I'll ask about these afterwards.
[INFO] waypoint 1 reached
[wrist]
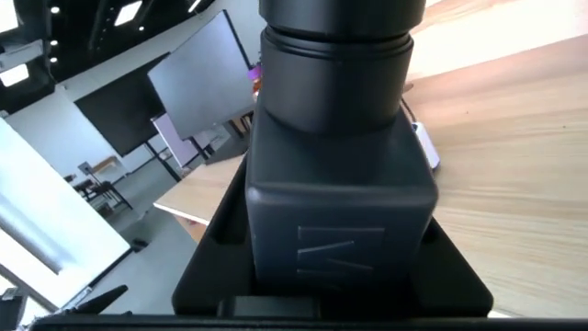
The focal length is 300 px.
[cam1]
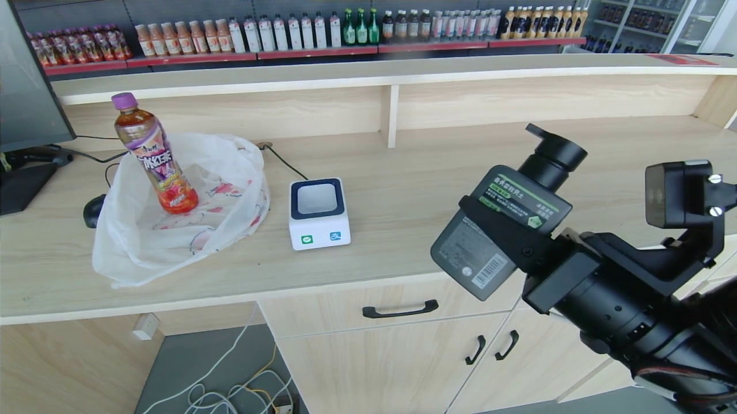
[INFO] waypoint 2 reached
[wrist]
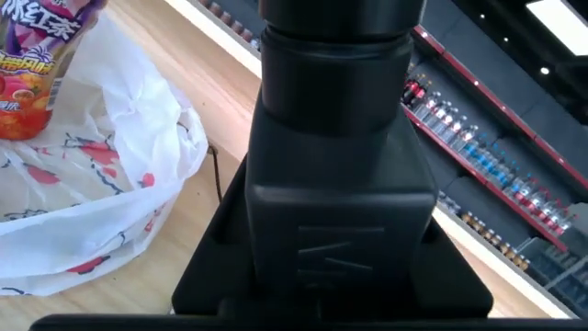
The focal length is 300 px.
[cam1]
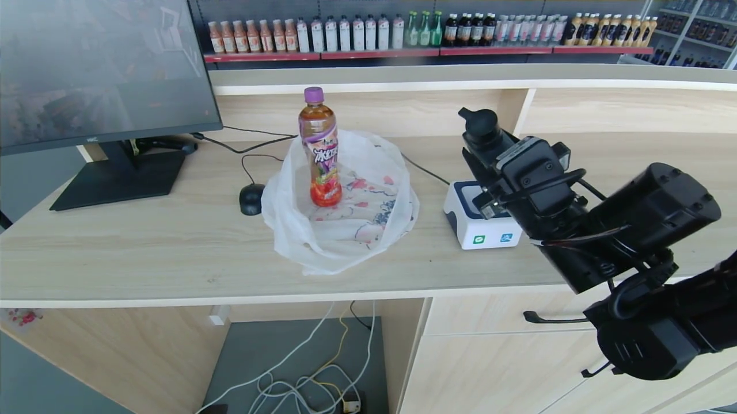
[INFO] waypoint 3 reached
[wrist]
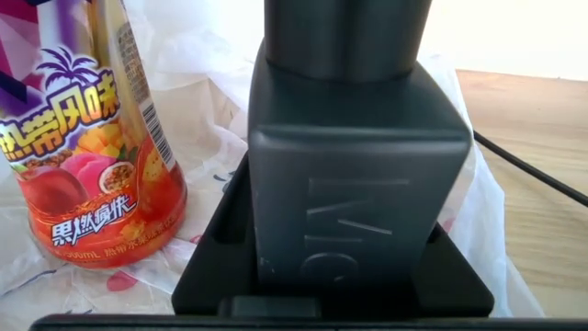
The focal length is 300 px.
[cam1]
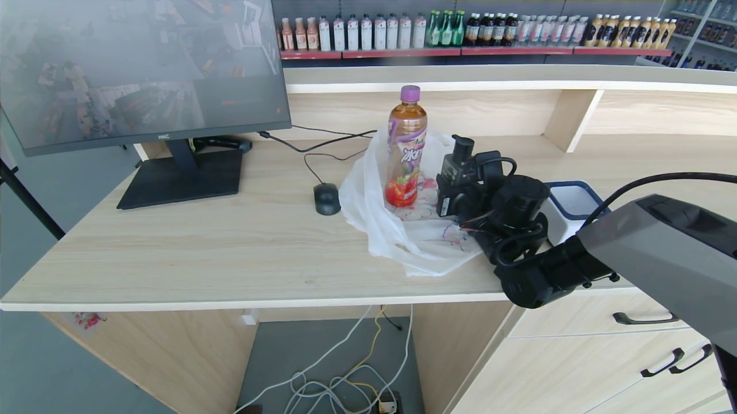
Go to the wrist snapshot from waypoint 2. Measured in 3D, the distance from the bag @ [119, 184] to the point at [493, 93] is 240 cm.
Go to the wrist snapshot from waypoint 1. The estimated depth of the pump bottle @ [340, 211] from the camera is 6 cm.
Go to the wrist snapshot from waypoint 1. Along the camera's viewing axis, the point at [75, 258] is 338 cm out.
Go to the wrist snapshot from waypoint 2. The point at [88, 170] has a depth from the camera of 32 cm.
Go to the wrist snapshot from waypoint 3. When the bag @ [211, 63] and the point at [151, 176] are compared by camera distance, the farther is the bag @ [211, 63].
